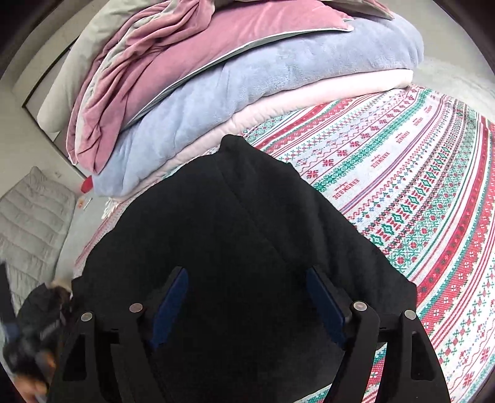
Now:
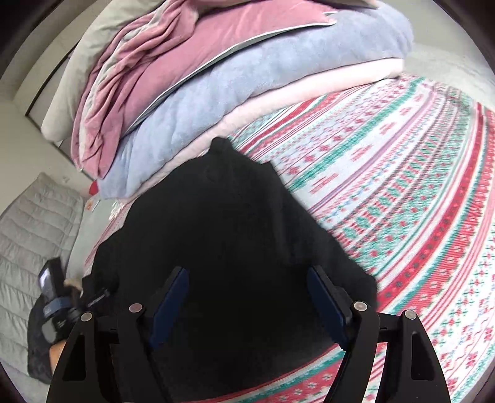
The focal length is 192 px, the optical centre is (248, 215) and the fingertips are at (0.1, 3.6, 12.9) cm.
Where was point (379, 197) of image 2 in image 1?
[401, 205]
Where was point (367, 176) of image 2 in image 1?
[388, 183]
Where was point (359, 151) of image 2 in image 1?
[378, 158]
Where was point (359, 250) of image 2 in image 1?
[387, 257]
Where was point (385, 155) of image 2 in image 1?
[403, 163]
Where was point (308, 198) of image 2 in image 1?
[333, 203]
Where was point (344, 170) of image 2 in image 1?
[365, 176]
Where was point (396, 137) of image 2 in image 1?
[411, 146]
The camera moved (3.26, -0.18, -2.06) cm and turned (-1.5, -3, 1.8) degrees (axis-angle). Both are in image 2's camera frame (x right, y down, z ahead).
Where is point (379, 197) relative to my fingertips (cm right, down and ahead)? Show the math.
In image 1: (401, 205)
Lens distortion: too large to triangulate
Estimated depth ≈ 16.9 cm
Right of the camera ≈ 13.9 cm
Down from the camera ≈ -1.9 cm
Offset = (right, down, depth) − fingertips = (13.9, -1.9, 16.9) − (0.1, 3.6, 12.9) = (13.8, -5.5, 4.0) cm
Is that point where the fingertips would close? no
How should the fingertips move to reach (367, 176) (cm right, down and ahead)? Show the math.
In image 1: (388, 183)
Lens distortion: too large to triangulate
Estimated depth ≈ 18.9 cm
Right of the camera ≈ 13.7 cm
Down from the camera ≈ -4.5 cm
Offset = (right, down, depth) − fingertips = (13.7, -4.5, 18.9) − (0.1, 3.6, 12.9) = (13.6, -8.1, 6.0) cm
Is that point where the fingertips would close? no
